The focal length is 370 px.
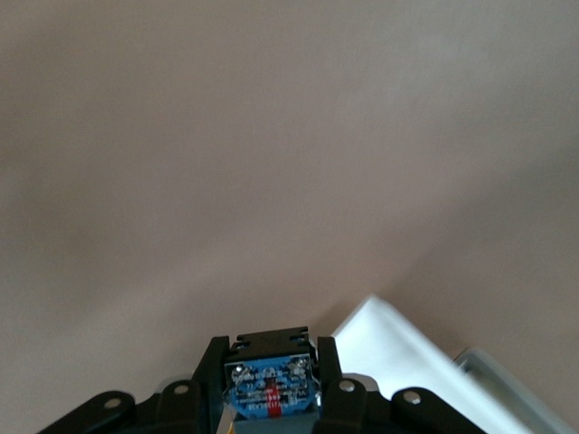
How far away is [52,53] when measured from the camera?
0.327m

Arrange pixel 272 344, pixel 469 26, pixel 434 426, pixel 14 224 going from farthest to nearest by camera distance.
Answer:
pixel 14 224 → pixel 469 26 → pixel 272 344 → pixel 434 426

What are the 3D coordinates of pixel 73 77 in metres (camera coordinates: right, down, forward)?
(-0.191, -0.123, 0.328)

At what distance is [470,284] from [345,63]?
0.221 metres

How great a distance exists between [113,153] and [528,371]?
422 millimetres

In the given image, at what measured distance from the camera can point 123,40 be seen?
0.322 metres

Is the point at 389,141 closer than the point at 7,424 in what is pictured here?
Yes

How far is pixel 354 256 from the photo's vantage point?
325mm

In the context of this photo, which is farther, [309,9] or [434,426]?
[309,9]

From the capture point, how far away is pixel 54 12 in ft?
1.063

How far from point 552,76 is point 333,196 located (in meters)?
0.208

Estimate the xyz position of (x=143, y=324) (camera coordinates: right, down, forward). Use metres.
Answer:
(-0.136, 0.100, 0.343)

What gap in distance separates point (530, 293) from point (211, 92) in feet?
1.086

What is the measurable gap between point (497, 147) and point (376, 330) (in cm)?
19.0

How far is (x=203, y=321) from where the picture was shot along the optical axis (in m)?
0.338

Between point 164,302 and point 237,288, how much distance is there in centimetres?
6.9

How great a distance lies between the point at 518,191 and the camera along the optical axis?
12.23 inches

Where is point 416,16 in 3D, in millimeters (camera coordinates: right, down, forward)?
(106, -167, 304)

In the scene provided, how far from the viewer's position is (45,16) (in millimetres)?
325

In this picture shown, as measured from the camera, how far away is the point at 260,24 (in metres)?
0.313

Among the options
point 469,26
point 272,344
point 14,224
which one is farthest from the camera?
point 14,224

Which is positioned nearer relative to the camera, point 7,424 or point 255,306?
point 255,306

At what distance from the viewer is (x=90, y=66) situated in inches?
12.82
